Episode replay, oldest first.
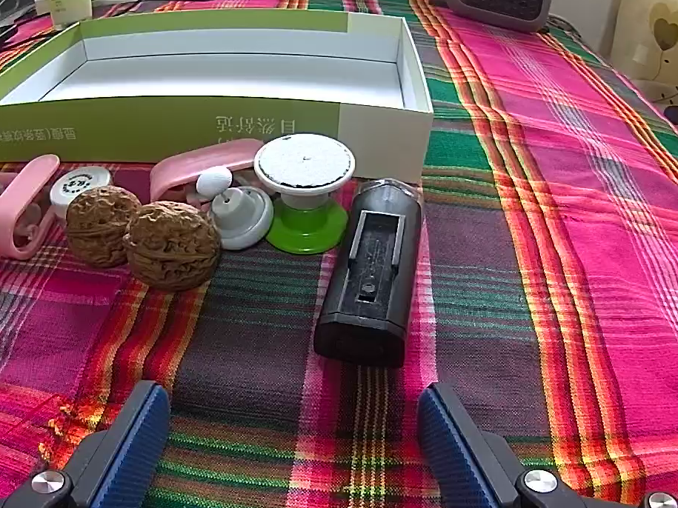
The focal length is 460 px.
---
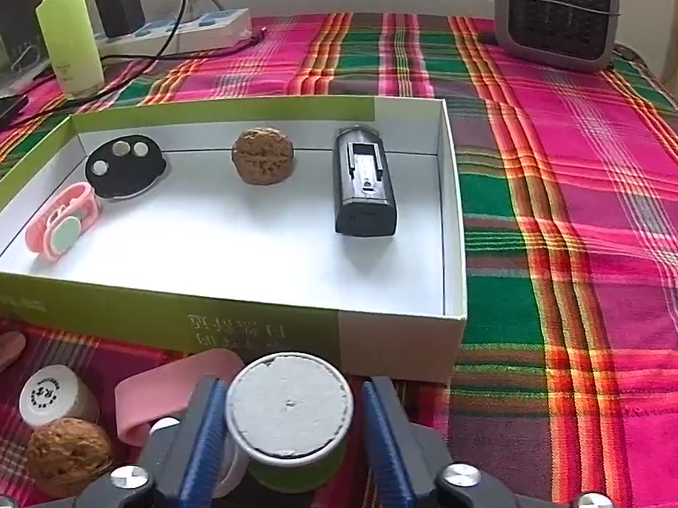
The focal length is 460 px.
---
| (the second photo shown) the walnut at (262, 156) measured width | 0.032 metres. |
